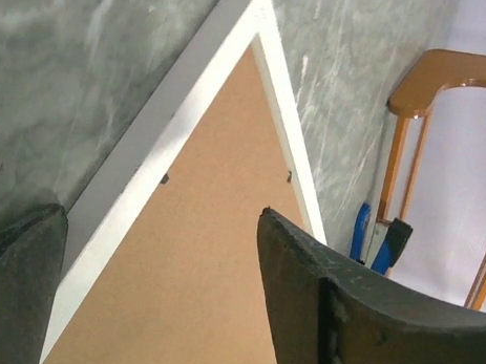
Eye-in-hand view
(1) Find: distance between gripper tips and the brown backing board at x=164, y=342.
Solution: 0.104 m
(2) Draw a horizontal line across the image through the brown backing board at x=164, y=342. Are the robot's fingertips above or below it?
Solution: above
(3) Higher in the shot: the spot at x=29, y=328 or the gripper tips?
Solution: the gripper tips
